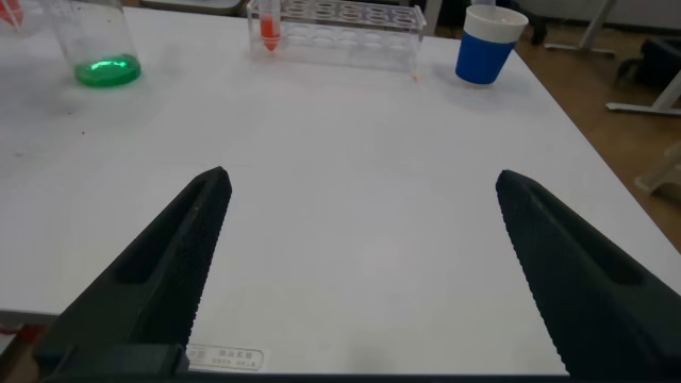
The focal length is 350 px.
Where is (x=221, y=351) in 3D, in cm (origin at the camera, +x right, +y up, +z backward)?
(-7.2, -9.7, -21.4)

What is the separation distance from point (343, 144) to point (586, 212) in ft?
0.82

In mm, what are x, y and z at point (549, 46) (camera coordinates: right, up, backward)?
(1664, 1169, -2684)

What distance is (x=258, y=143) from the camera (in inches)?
14.44

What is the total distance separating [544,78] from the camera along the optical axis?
7.476 ft

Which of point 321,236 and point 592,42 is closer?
point 321,236

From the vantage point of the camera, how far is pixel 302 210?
11.94 inches

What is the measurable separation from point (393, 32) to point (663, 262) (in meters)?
0.41

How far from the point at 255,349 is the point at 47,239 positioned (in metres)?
0.19

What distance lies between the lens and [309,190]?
0.32 meters

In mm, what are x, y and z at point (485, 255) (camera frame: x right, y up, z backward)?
(122, -50, -284)

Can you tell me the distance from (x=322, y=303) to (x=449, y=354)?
9.0 centimetres

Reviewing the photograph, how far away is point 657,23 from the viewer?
318.2 centimetres

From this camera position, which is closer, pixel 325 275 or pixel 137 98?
pixel 325 275

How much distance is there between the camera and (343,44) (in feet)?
1.61

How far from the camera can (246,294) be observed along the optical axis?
0.24 metres

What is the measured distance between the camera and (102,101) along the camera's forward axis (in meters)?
0.40

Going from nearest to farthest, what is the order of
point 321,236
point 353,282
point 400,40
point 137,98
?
1. point 353,282
2. point 321,236
3. point 137,98
4. point 400,40

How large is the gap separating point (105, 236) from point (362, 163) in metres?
0.23

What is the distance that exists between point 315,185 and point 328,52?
10.91 inches

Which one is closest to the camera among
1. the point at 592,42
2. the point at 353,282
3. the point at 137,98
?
the point at 353,282

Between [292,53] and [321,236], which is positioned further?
[292,53]

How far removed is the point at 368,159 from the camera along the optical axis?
362 mm
